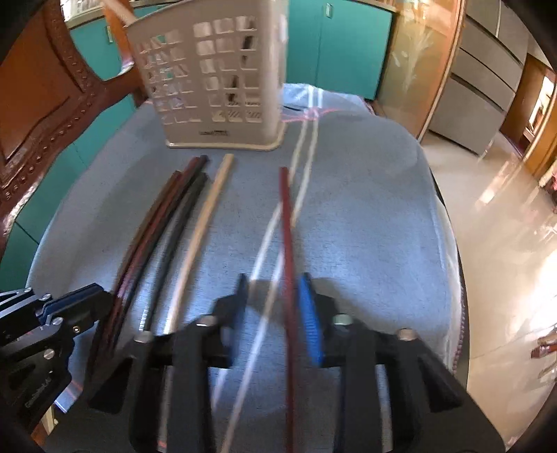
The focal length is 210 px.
Operator: dist the red chopstick at column 286, row 216 to the point at column 375, row 138?
A. 6 cm
B. 25 cm
C. 12 cm
D. 50 cm
Robot: C.
Operator: how far away is the point at column 184, row 242 from the point at column 223, row 220
A. 11 cm
B. 6 cm
C. 3 cm
Robot: C.
Operator: How far does the camera sit from the red chopstick at column 286, row 216?
A. 7 cm
B. 15 cm
Robot: B.
Operator: What's the camera depth reading for the point at column 375, row 138?
A. 5 cm
B. 18 cm
C. 7 cm
D. 12 cm
Robot: B.
